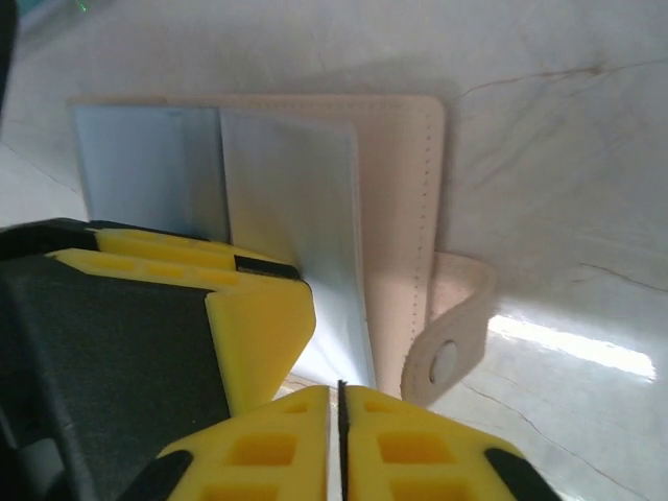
Operator: Test item: indicate whether the card holder at pixel <402, 209> is located left or right of the gripper.
Robot: Right
Operator: What's the approach distance from the fingertips to the card holder at pixel <402, 209>?
Robot: 1.7 inches
Operator: Find the gripper-frame vertical offset from the pointing axis to the card holder at pixel <402, 209>.
Robot: 1.2 inches up
